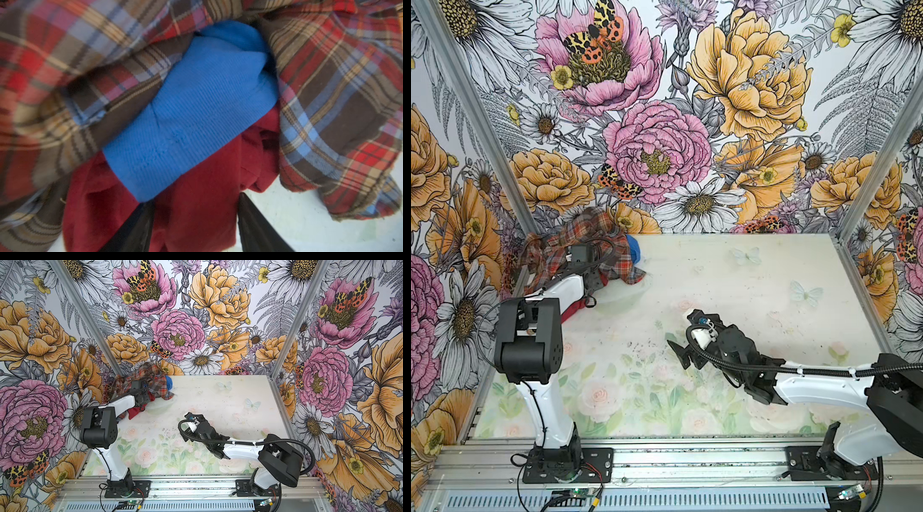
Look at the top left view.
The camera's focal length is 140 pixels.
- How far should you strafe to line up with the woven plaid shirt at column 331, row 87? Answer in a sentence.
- Compared with the fingertips, the woven plaid shirt at column 331, row 87 sits off to the side by 4 in right.
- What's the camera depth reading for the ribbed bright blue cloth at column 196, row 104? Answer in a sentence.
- The distance from the camera to the ribbed bright blue cloth at column 196, row 104 is 3 in.
